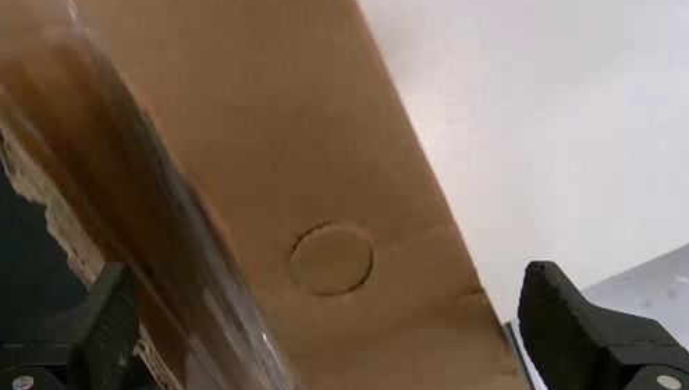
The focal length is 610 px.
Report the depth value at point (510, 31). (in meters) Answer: 0.370 m.
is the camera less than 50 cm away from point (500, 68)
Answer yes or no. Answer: Yes.
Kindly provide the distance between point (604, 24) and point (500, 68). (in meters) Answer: 0.062 m.
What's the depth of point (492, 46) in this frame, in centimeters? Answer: 37.2 cm.
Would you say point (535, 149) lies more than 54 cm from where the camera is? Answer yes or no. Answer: No.
